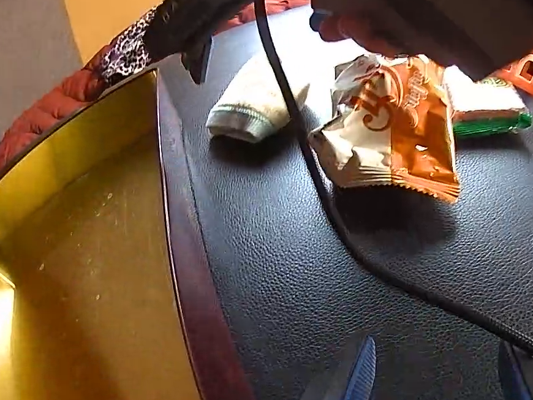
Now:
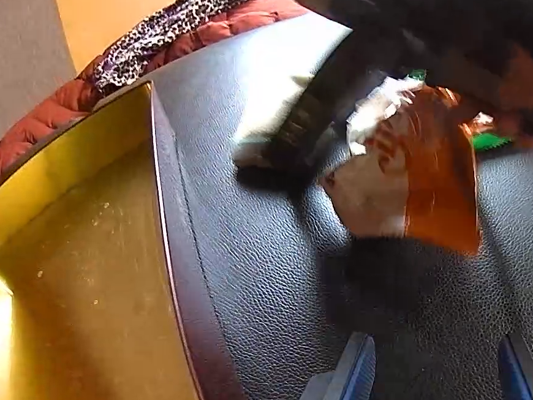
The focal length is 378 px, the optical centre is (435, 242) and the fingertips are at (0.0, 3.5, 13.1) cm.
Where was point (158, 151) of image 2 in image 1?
[163, 139]
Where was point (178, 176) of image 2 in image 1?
[184, 165]
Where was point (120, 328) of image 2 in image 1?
[124, 323]
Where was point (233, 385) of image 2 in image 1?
[240, 384]
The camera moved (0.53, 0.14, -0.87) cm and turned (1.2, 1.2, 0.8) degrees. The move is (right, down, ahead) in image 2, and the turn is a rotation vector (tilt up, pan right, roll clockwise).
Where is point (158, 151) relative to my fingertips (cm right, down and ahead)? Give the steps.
In image 1: (163, 139)
Lens distortion: too large to triangulate
Depth by eye ~ 16.1 cm
Right of the camera ~ -15.1 cm
Down from the camera ~ -5.0 cm
From the fingertips = (right, down, depth) - fingertips = (-15.1, -5.0, 16.1) - (0.0, 3.5, 13.1) = (-15.1, -8.5, 3.0) cm
Between the fingers? no
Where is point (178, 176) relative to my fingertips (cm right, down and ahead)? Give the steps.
In image 1: (184, 165)
Lens distortion: too large to triangulate
Depth by eye ~ 21.2 cm
Right of the camera ~ -17.6 cm
Down from the camera ~ -4.6 cm
From the fingertips = (right, down, depth) - fingertips = (-17.6, -4.6, 21.2) - (0.0, 3.5, 13.1) = (-17.6, -8.1, 8.1) cm
Between the fingers? no
